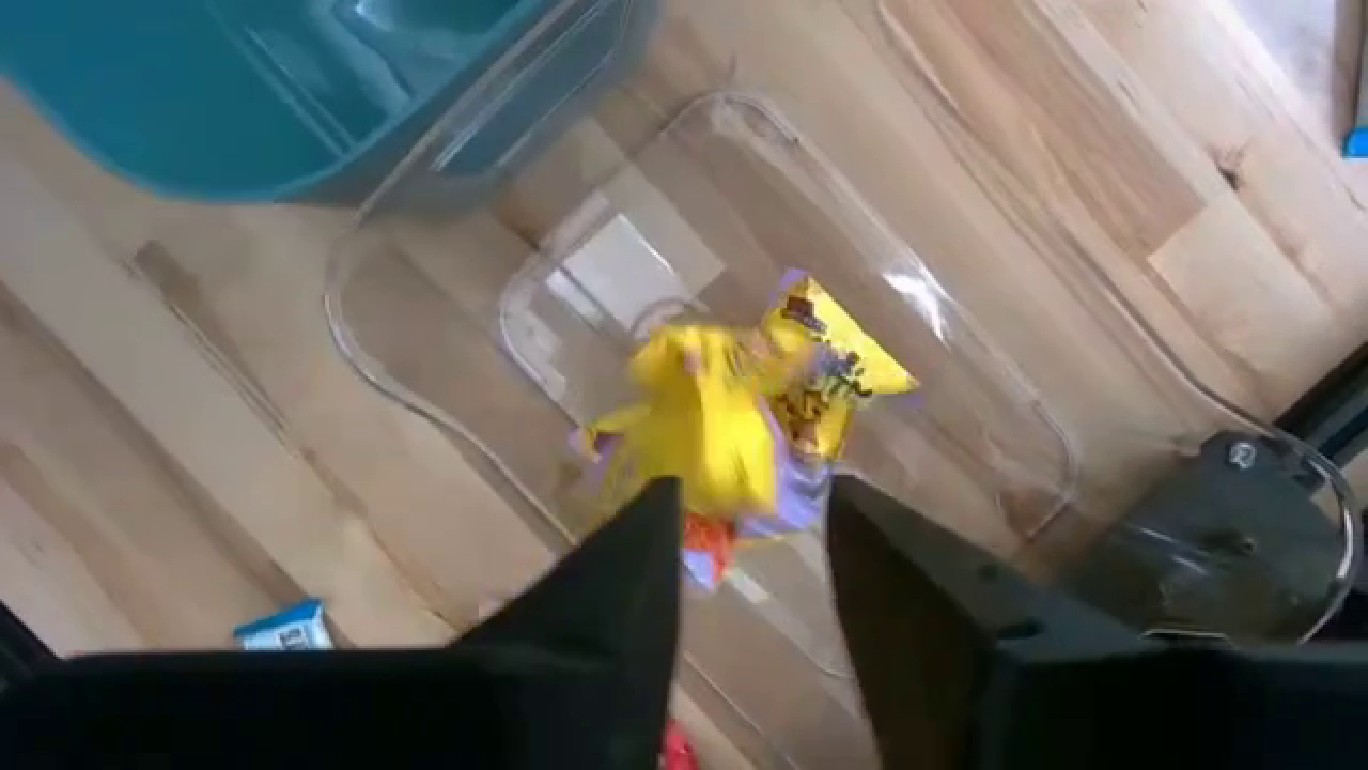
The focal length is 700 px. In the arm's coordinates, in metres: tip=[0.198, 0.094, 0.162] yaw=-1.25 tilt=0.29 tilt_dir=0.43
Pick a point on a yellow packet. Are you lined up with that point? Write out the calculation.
Yellow packet: at (706, 428)
Where the gripper would land: (741, 412)
Error right in the image ≈ -0.012 m
Error up in the image ≈ -0.005 m
Image right, in the arm's axes = (cos(yaw), sin(yaw)) = (cos(-1.25), sin(-1.25)) = (0.315, -0.949)
Image up, in the arm's axes = (-sin(yaw), cos(yaw)) = (0.949, 0.315)
Move = error right × image right + error up × image up = -0.012 × (0.315, -0.949) + (-0.005) × (0.949, 0.315) = (-0.009, 0.010) m
New position = tip + move = (0.198, 0.094) + (-0.009, 0.010) = (0.189, 0.104) m
Length of the move = √((-0.009)² + 0.010²) = 0.013 m
Lined up (within 0.02 m)? 0.013 < 0.02, so yes
